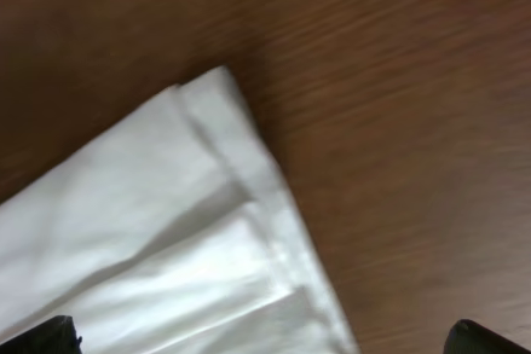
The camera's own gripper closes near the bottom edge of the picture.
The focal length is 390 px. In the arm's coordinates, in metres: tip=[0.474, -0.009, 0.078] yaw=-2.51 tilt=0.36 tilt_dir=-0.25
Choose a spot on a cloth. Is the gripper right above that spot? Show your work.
Cloth: pixel (150, 243)
Going straight down, the gripper lands at: (306, 243)
Offset right in the image ≈ -0.078 m
Offset up in the image ≈ -0.006 m
Image right, in the arm's axes = (cos(yaw), sin(yaw)) = (cos(-2.51), sin(-2.51)) = (-0.807, -0.590)
Image up, in the arm's axes = (-sin(yaw), cos(yaw)) = (0.590, -0.807)
Move = offset right · image right + offset up · image up = -0.078 · (-0.807, -0.590) + (-0.006) · (0.590, -0.807) = (0.059, 0.051) m
Target = tip + move = (0.474, -0.009) + (0.059, 0.051) = (0.533, 0.042) m
Length of the move = √(0.059² + 0.051²) = 0.078 m
Lined up (within 0.02 m)? 0.078 ≥ 0.02, so no
